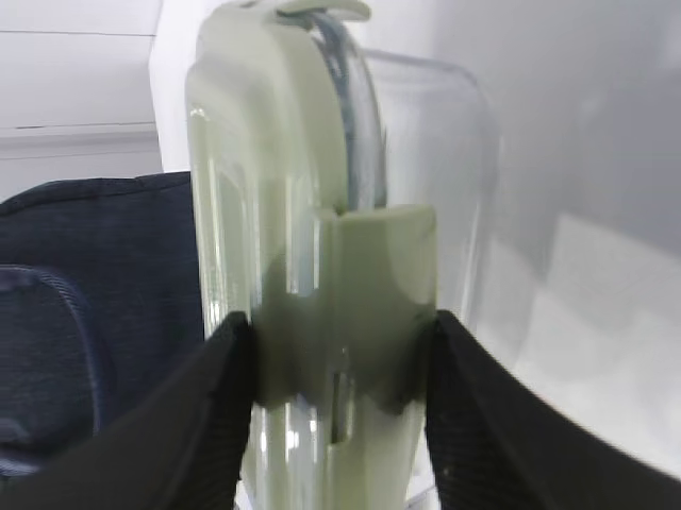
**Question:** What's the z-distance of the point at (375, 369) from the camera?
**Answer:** 9.9 cm

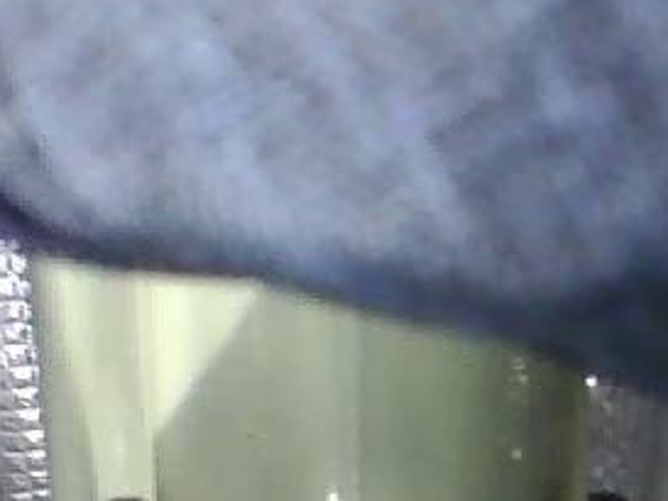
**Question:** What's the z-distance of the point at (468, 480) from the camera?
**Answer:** 8.4 cm

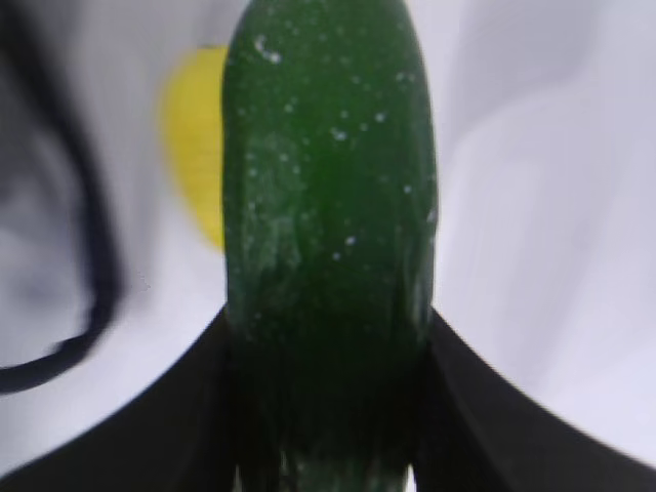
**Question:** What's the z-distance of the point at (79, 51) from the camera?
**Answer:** 19.9 cm

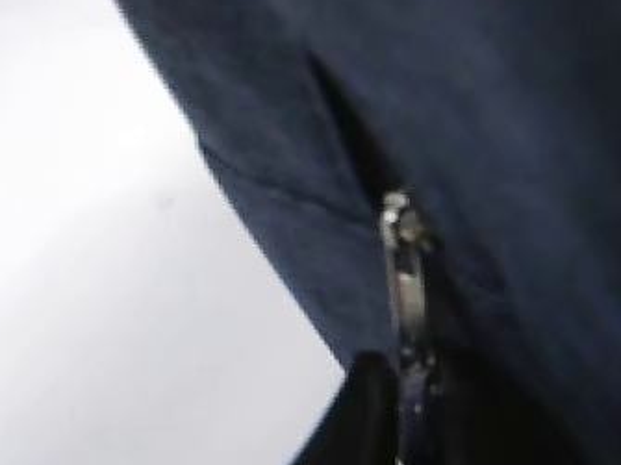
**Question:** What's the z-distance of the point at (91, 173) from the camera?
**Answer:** 34.9 cm

